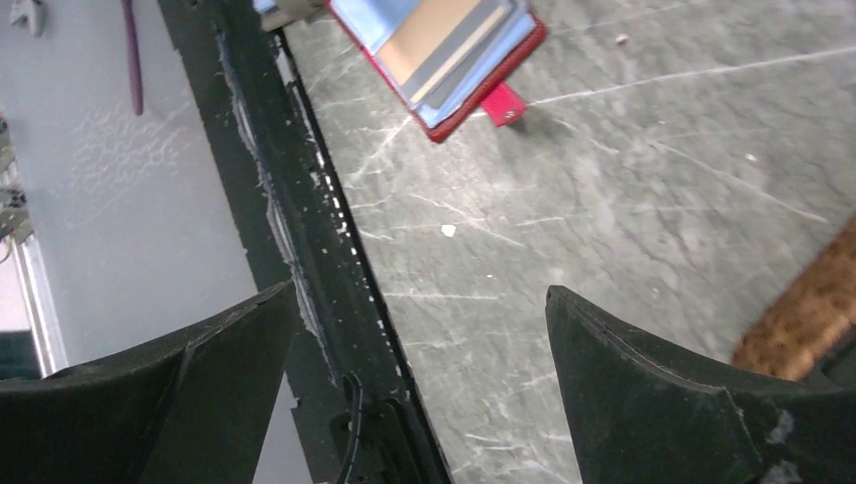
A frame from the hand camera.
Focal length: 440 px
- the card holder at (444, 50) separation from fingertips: 21.1 cm
